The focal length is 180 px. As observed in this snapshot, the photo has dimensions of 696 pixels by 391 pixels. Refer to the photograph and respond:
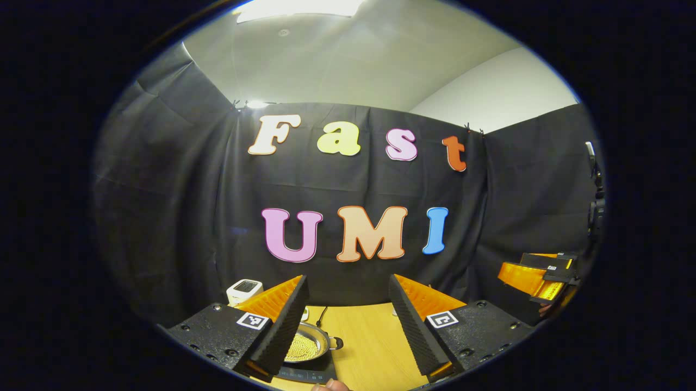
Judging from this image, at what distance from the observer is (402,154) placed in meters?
0.862

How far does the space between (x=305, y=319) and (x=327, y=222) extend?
550 mm

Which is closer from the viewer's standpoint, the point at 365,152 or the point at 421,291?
the point at 421,291

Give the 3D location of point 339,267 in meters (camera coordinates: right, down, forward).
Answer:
(-0.045, 0.385, 0.774)

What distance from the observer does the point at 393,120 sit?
35.45 inches

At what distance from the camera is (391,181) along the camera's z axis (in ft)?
2.768

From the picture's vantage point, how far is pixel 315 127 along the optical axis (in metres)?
0.860

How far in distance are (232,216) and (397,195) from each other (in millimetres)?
855

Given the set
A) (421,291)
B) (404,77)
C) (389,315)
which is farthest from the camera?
(404,77)

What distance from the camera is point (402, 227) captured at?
2.685ft

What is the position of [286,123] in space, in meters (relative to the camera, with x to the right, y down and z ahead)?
(-0.352, -0.479, 0.861)

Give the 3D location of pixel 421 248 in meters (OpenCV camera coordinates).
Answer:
(0.381, 0.304, 0.825)

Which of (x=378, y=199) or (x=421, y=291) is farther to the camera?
(x=378, y=199)

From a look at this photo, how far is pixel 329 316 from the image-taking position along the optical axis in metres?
0.652

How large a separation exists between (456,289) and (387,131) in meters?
1.133

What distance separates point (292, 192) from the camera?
0.802 metres

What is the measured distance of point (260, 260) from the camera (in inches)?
29.11

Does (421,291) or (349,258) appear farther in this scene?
(349,258)

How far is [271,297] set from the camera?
3.53 inches

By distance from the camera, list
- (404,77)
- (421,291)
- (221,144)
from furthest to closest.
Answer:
(404,77), (221,144), (421,291)

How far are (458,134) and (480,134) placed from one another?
0.563 ft

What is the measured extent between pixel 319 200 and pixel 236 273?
65.7 centimetres

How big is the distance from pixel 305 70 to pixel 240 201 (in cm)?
156.4
